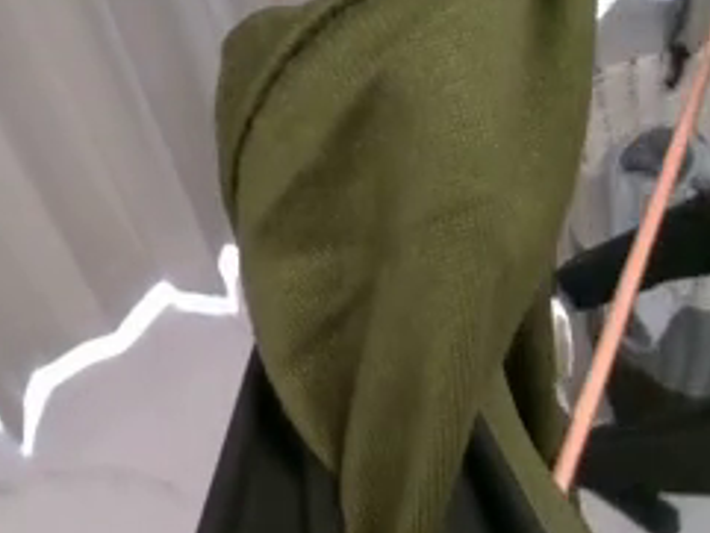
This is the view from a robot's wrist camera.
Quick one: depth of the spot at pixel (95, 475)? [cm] 145.7 cm.
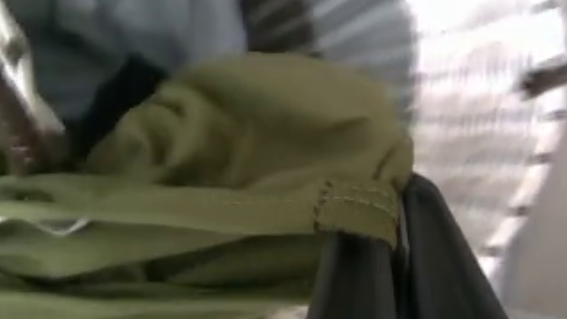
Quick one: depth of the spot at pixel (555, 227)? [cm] 89.4 cm.
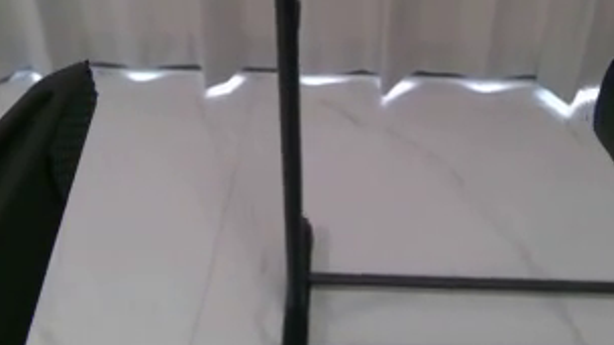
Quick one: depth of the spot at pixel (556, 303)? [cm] 104.8 cm.
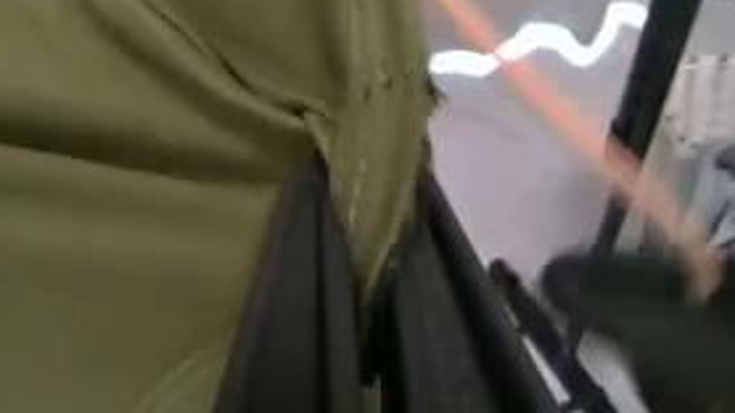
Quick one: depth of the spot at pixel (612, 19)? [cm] 186.8 cm.
